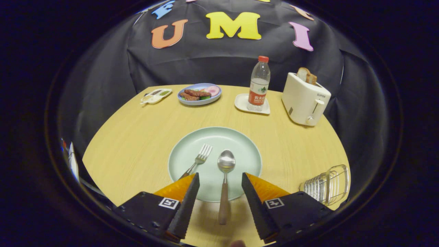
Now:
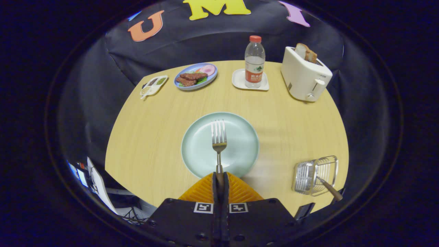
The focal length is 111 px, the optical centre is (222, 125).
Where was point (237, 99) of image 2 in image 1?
[238, 119]
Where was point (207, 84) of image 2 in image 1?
[210, 103]
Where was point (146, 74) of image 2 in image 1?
[151, 85]
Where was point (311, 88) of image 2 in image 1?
[311, 110]
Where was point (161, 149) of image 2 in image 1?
[145, 156]
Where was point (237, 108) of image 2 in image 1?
[237, 127]
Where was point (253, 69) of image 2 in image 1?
[257, 90]
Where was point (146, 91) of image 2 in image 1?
[147, 99]
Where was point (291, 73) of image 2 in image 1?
[291, 97]
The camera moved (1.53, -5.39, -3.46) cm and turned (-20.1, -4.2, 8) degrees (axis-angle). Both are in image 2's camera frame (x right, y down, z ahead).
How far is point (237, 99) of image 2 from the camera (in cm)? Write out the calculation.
Match in image 1: (238, 119)
Lens distortion: too large to triangulate
Depth by eye ~ 36.9 cm
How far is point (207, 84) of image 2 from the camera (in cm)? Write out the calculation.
Match in image 1: (210, 103)
Lens distortion: too large to triangulate
Depth by eye ~ 42.7 cm
